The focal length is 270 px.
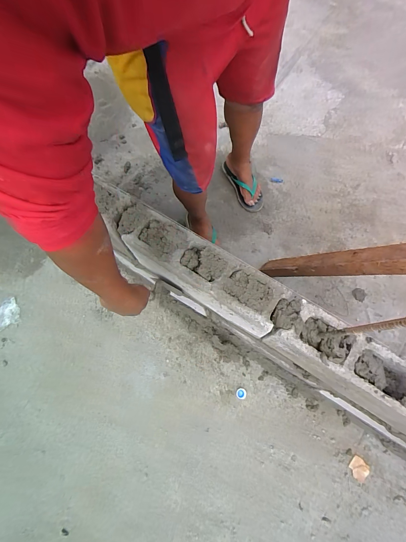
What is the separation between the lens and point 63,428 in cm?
91.5

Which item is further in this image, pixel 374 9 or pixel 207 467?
pixel 374 9

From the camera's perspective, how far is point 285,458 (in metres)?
0.846

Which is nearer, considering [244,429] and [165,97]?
[165,97]

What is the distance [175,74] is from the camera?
0.447 m

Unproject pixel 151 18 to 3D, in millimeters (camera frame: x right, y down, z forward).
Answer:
(-41, -199, 210)

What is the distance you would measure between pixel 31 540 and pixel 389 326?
45.84 inches

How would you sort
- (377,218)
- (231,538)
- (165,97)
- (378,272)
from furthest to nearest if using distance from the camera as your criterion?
(377,218), (231,538), (378,272), (165,97)

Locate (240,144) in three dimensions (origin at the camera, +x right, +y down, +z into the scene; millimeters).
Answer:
(136, -465, 974)

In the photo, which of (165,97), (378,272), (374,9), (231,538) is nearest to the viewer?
(165,97)

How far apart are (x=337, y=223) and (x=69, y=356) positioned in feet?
3.895

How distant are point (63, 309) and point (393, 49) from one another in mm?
2117

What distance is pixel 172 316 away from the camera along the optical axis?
3.323 feet

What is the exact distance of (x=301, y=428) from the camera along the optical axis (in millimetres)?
876

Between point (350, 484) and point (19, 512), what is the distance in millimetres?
1037

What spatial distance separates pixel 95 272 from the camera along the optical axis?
38.3 cm

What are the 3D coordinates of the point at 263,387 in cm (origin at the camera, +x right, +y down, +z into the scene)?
(20.9, 40.3, 91.6)

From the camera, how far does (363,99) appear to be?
131.1cm

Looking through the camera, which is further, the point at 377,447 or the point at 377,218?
the point at 377,218

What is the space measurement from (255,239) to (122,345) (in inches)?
26.28

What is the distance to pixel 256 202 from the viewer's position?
3.731 ft

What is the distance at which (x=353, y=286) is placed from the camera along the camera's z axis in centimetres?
101.1

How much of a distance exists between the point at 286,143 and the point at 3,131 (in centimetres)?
130.6
